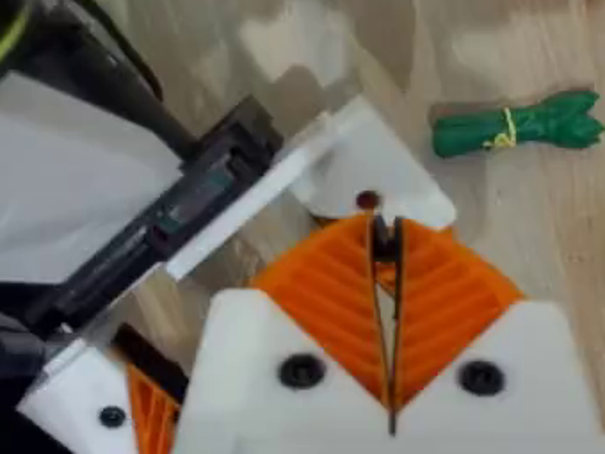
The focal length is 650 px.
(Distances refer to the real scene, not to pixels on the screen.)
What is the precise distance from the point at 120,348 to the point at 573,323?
0.992 feet

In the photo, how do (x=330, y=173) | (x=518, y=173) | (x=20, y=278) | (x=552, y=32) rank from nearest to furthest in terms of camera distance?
(x=20, y=278) → (x=330, y=173) → (x=552, y=32) → (x=518, y=173)

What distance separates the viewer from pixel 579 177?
1.282 ft

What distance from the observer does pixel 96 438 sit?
0.855ft

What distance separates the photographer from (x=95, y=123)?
0.592 feet

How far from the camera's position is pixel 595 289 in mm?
416

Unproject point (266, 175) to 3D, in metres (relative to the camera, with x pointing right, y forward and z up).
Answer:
(-0.011, 0.210, 0.017)

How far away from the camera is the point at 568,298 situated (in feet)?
1.38

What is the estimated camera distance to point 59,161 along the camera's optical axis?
0.17 metres

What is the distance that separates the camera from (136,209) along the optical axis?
21.0cm

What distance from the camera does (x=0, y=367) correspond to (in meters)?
1.45

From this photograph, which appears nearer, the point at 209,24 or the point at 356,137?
the point at 356,137

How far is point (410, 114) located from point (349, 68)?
4.6cm

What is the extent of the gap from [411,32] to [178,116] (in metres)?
0.15

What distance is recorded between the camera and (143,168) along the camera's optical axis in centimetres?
19.3

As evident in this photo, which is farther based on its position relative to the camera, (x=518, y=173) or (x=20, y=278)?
(x=518, y=173)

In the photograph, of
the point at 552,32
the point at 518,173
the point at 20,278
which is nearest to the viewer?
the point at 20,278

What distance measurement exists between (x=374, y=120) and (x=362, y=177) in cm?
2.0

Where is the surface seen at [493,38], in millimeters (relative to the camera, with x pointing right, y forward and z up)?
(112, 367, 111)

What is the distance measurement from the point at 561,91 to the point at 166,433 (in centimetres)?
28.4

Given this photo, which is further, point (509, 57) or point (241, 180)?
point (509, 57)

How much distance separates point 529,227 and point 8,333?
131.8 centimetres

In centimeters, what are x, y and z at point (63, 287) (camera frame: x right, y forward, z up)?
(-7.7, 22.2, -1.9)
